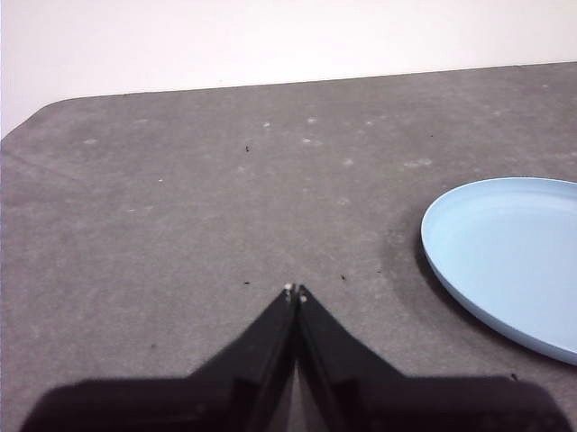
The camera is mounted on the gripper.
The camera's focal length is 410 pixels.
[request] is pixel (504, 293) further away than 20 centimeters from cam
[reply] yes
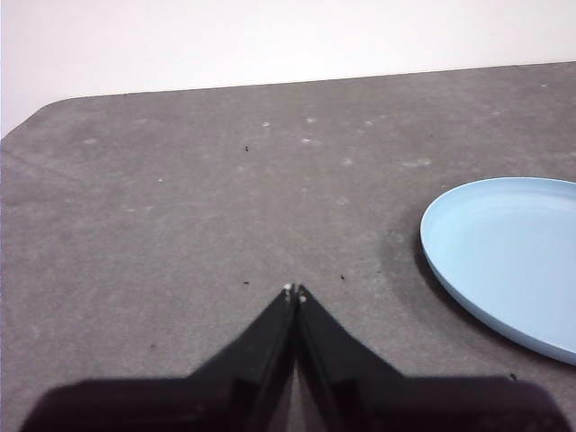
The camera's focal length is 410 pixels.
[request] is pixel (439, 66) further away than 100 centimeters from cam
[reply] no
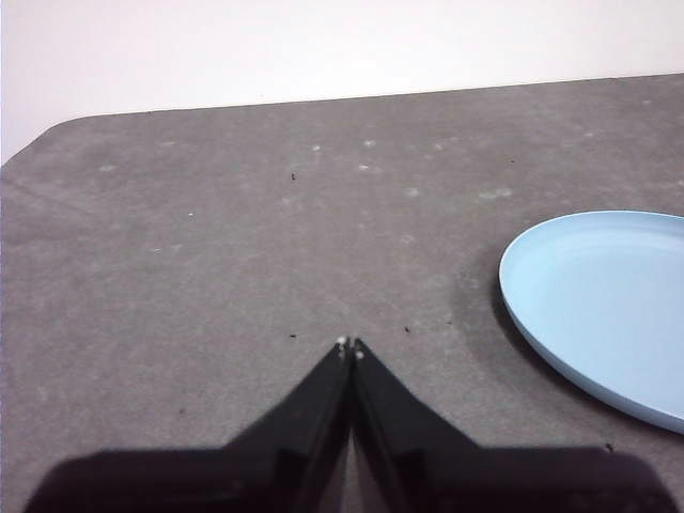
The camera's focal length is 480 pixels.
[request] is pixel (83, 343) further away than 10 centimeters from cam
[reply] yes
